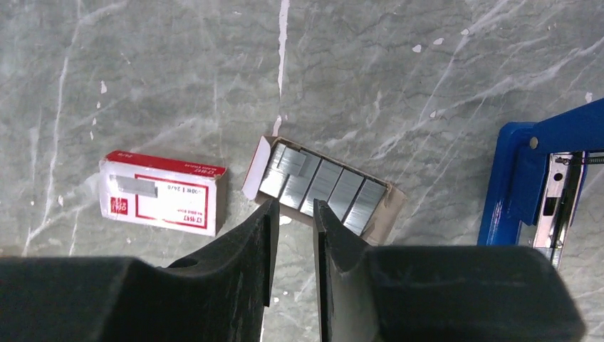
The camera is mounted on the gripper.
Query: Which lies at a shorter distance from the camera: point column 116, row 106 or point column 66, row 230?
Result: Point column 116, row 106
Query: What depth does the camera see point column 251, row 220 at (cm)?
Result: 11.7 cm
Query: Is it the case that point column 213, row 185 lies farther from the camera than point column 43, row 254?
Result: No
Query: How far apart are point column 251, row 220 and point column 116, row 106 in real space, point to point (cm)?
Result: 12.1 cm
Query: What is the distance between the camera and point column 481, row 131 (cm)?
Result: 16.9 cm
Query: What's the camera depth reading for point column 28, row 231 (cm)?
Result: 20.6 cm
